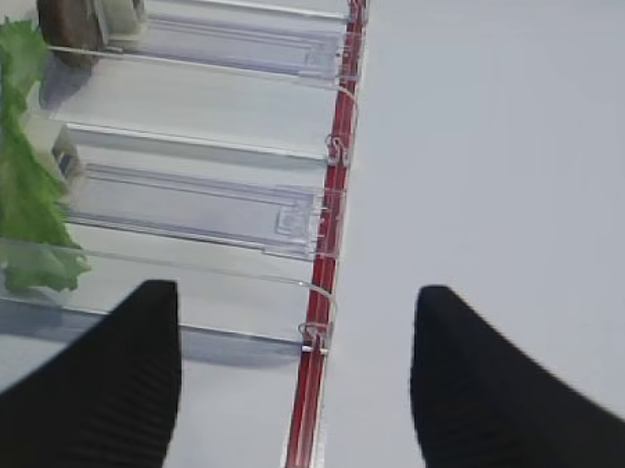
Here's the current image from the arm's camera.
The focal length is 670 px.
Question: The spot at (445, 11) is how far from the camera (mm)?
Answer: 432 millimetres or so.

Question: What distance is the spot at (564, 429) from the camera at (mm)?
Answer: 75 millimetres.

Question: What is the distance between the camera and the spot at (309, 183) (mm)?
Answer: 353 millimetres from the camera.

Question: What's the distance between the spot at (445, 11) and the spot at (309, 183) (mm)?
Answer: That's roughly 167 millimetres.

Question: How far are the spot at (489, 83) and the spot at (564, 429) from each other (mm)?
Answer: About 350 millimetres.

